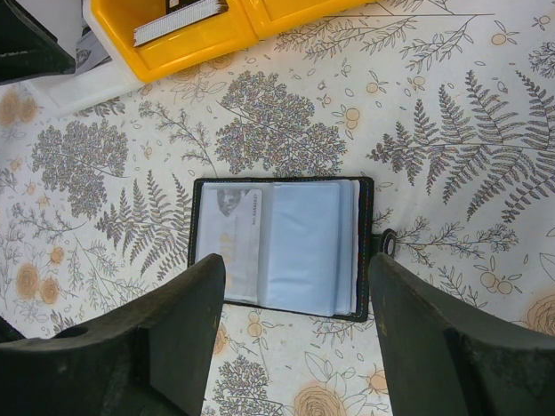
- depth at the spot at (53, 241): 43.0 centimetres
- the spot at (410, 358) z distance from camera: 9.1 centimetres
- the spot at (352, 36) depth: 29.8 centimetres
- camera depth of the spot at (108, 97): 38.3 centimetres
